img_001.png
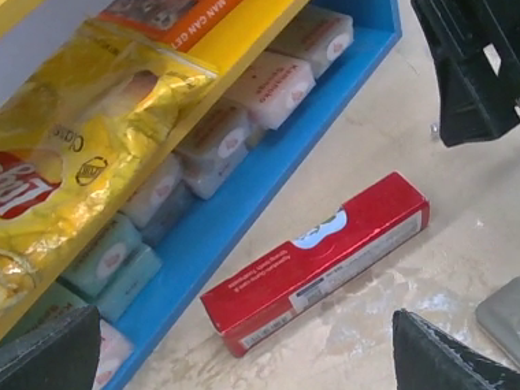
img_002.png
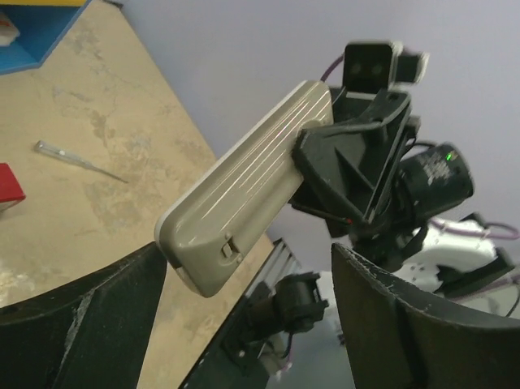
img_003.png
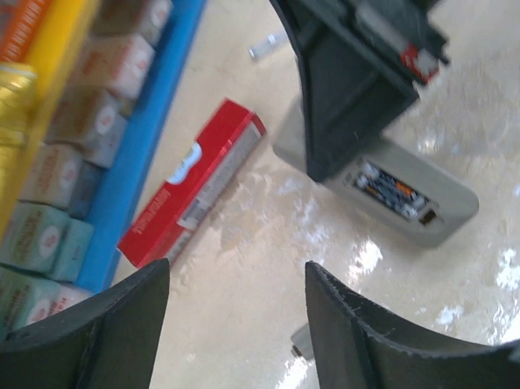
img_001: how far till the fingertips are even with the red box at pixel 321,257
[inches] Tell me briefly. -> Looks like 6.6 inches.
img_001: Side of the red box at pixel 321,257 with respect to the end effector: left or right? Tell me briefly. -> Confirmed: right.
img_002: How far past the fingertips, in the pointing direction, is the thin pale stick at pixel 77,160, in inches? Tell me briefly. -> Estimated 10.2 inches.
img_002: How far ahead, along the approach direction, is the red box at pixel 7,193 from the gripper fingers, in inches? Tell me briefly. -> The red box at pixel 7,193: 5.1 inches.
